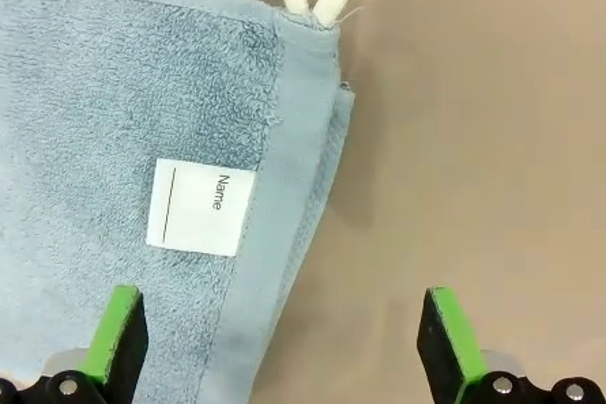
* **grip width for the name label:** 3.3 cm
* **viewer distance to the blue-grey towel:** 15.7 cm
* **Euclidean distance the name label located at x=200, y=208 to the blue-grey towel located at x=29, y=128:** 6.8 cm
